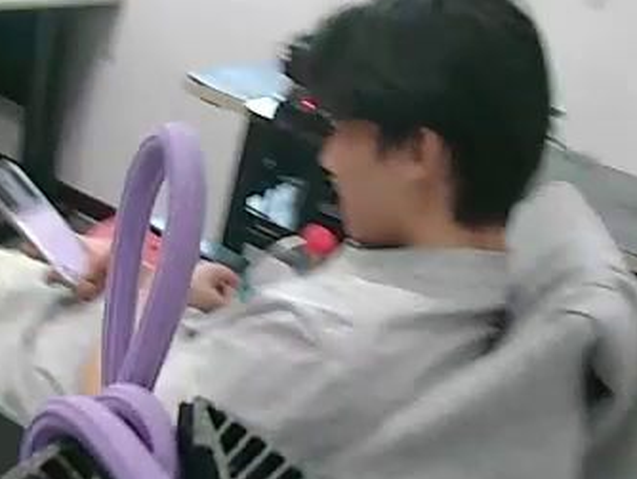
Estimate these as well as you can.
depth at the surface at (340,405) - 71 centimeters.
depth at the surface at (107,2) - 264 centimeters.
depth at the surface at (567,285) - 74 centimeters.
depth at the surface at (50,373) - 93 centimeters.
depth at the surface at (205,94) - 189 centimeters.
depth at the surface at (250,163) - 147 centimeters.
